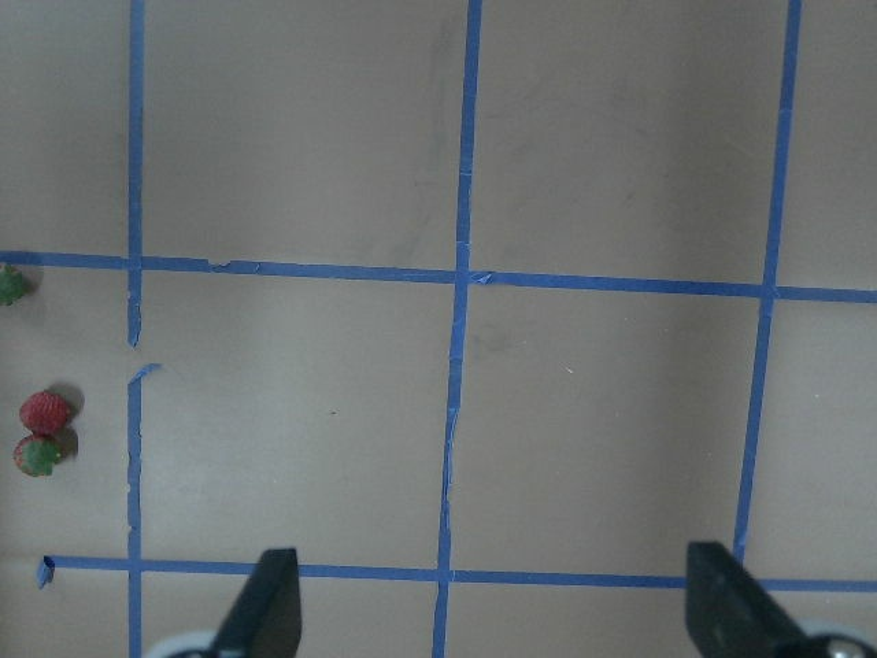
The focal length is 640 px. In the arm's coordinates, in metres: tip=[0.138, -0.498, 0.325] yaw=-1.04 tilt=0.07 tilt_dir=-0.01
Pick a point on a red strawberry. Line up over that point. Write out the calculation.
Red strawberry: pixel (44, 411)
Spot straight below the gripper: (445, 388)
Gap right in the image ≈ -0.294 m
Gap up in the image ≈ -0.006 m
Image right, in the arm's axes = (cos(yaw), sin(yaw)) = (cos(-1.04), sin(-1.04)) = (0.506, -0.862)
Image up, in the arm's axes = (-sin(yaw), cos(yaw)) = (0.862, 0.506)
Move = gap right × image right + gap up × image up = -0.294 × (0.506, -0.862) + (-0.006) × (0.862, 0.506) = (-0.154, 0.250) m
Goal = tip + move = (0.138, -0.498) + (-0.154, 0.250) = (-0.016, -0.248) m
Length of the move = √((-0.154)² + 0.250²) = 0.294 m
Lined up to begin with (within 0.02 m)? 0.294 ≥ 0.02, so no
